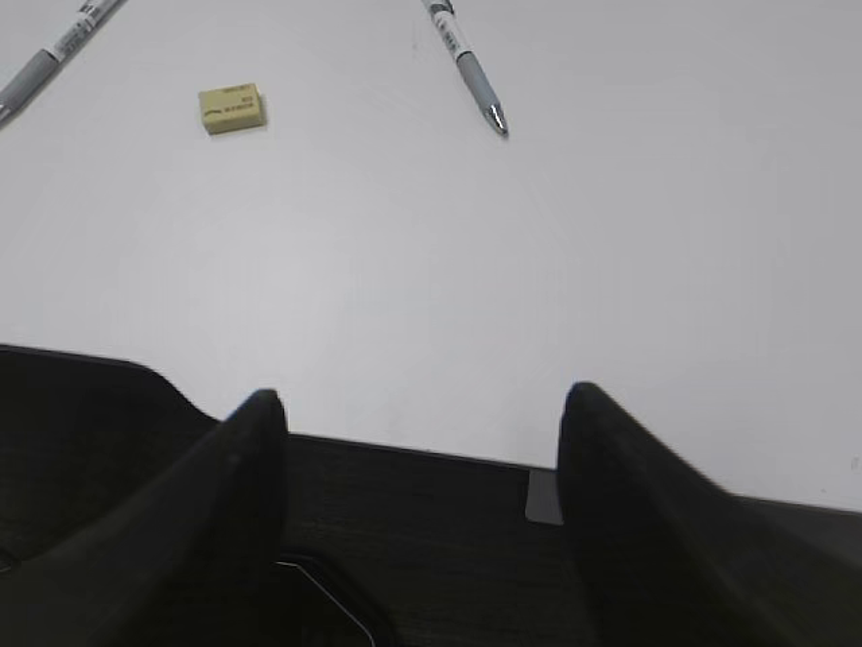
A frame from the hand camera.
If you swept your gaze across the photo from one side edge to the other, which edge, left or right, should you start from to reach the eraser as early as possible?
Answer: Left.
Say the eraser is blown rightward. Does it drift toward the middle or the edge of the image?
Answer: The middle.
